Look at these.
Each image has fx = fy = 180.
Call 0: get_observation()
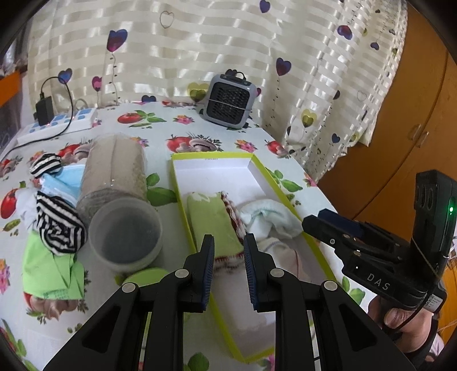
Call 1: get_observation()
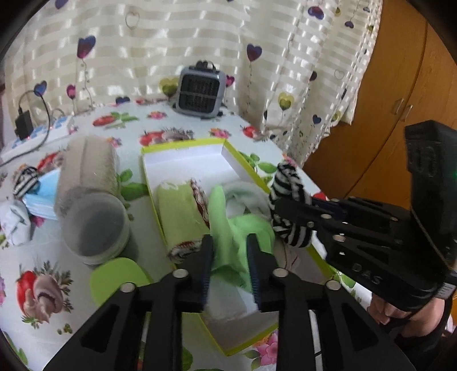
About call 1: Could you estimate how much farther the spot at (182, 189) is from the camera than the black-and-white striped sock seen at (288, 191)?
The spot at (182, 189) is more remote from the camera than the black-and-white striped sock seen at (288, 191) by 0.046m.
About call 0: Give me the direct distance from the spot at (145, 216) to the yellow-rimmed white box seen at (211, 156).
Going straight from the spot at (145, 216) to the yellow-rimmed white box seen at (211, 156) covers 0.172m.
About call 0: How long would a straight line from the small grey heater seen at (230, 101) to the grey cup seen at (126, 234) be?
The small grey heater seen at (230, 101) and the grey cup seen at (126, 234) are 0.382m apart.
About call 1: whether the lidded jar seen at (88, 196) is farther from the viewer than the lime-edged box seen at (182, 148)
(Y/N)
N
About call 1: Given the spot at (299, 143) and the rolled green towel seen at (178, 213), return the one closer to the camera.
Of the spot at (299, 143) and the rolled green towel seen at (178, 213), the shallower in depth is the rolled green towel seen at (178, 213).
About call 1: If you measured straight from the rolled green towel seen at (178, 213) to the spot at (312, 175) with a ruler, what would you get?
Between the rolled green towel seen at (178, 213) and the spot at (312, 175), the distance is 0.996m.
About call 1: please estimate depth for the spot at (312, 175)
In camera coordinates, the spot at (312, 175) has a depth of 0.978m.
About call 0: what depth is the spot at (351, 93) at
Looking through the camera, the spot at (351, 93) is about 0.556m away.
